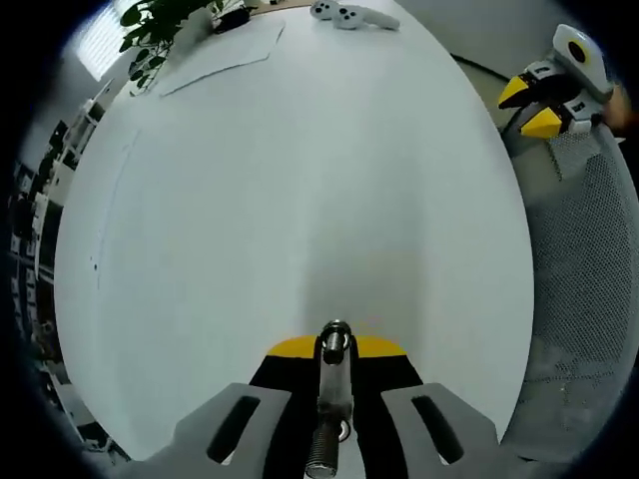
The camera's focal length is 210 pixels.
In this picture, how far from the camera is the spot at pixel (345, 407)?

Approx. 5.3 inches.

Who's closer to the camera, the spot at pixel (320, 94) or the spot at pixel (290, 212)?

The spot at pixel (290, 212).

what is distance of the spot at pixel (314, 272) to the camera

Approx. 6.3 inches.

